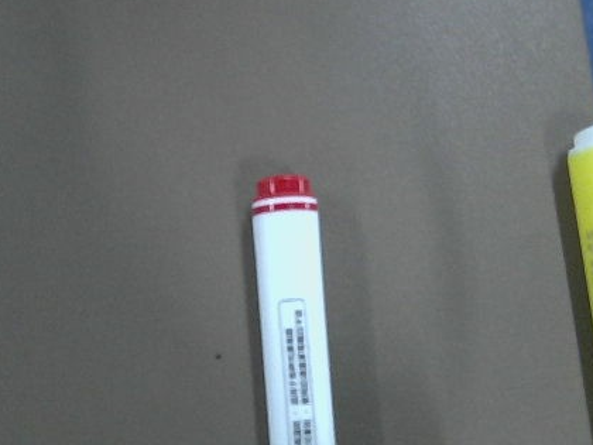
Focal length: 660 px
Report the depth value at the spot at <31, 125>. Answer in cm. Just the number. 16.8
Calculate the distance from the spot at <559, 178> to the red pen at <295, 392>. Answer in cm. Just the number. 8.6
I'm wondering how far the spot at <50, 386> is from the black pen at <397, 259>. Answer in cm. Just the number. Can't see any black pen.
